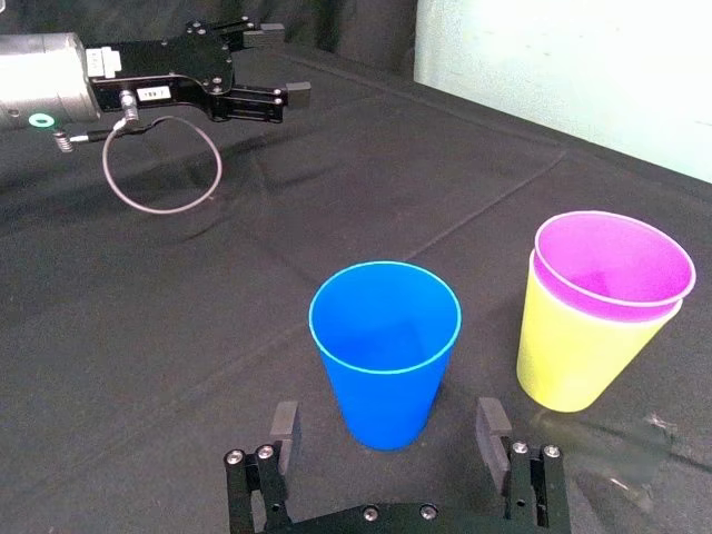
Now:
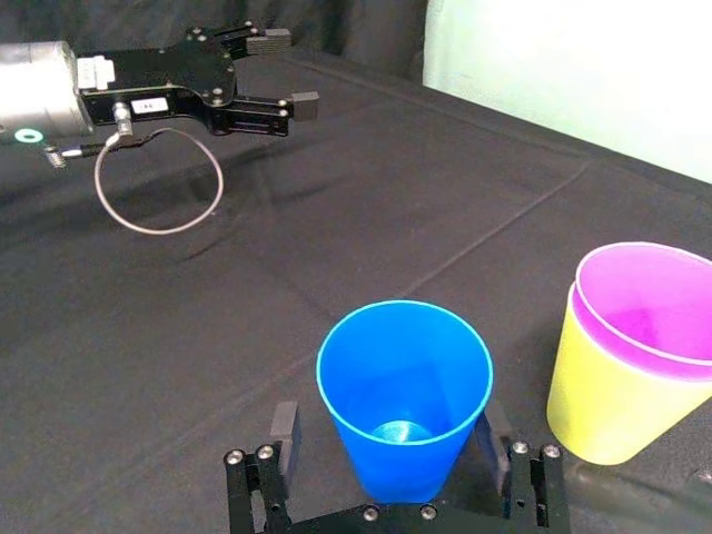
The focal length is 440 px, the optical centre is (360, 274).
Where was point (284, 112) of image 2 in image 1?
[278, 101]
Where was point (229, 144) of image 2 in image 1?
[228, 132]
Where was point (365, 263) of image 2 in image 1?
[355, 242]
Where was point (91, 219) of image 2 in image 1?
[95, 204]
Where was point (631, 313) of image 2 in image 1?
[587, 273]
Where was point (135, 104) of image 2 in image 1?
[140, 91]
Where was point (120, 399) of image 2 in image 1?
[128, 362]
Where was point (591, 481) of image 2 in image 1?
[555, 425]
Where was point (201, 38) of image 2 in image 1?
[201, 31]
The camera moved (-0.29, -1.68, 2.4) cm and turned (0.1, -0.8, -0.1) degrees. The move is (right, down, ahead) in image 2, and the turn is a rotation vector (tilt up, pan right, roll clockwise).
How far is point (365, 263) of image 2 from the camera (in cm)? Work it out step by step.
In image 1: (355, 242)
Lens distortion: small
Corrected for the turn = (355, 242) rotated by (-0.1, 0.8, 0.1) degrees = (361, 243)
Parallax in y = 243 - 263 = -20 px
Pixels from centre = 243 - 274 = -31 px
Depth = (focal length × move down - pixels from centre × move ahead) / parallax = (440 × (-1.68) - (-31) × 2.4) / (-20) = (-739.2 - (-74.4)) / (-20) = -664.8 / (-20) = 33.2 cm
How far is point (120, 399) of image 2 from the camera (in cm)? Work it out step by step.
In image 1: (128, 362)
Lens distortion: small
Corrected for the turn = (128, 362) rotated by (-0.1, 0.8, 0.1) degrees = (136, 362)
Parallax in y = 362 - 399 = -37 px
Pixels from centre = 362 - 274 = 88 px
Depth = (focal length × move down - pixels from centre × move ahead) / parallax = (440 × (-1.68) - 88 × 2.4) / (-37) = (-739.2 - 211.2) / (-37) = -950.4 / (-37) = 25.7 cm
